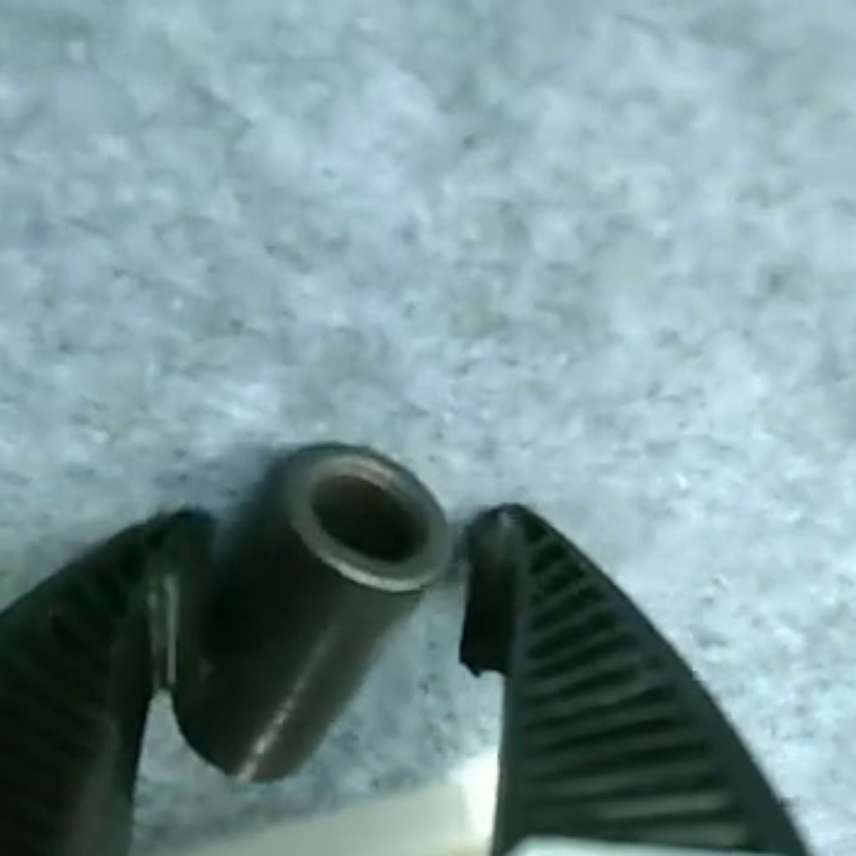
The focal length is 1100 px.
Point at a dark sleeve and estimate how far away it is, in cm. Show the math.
Position in the image: (301, 635)
Edge pixels: (210, 543), (374, 665)
Size in the image = √((374 − 210)² + (665 − 543)²) = 204 px
Actual size ≈ 2.0 cm
Depth = focal length × actual size / size in the image = 1100 × 2.0 / 204 = 10.8 cm
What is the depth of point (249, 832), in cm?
14.2
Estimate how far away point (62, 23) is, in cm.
7.8
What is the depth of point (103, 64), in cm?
8.0
